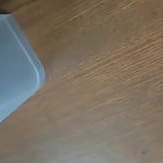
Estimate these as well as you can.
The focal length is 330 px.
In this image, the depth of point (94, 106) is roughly 30.8 cm.
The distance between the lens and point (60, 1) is 28.7 cm.
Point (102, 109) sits 30.6 cm from the camera.
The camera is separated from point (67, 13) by 28.9 cm.
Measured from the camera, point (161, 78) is 27.1 cm away.
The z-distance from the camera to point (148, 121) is 29.0 cm.
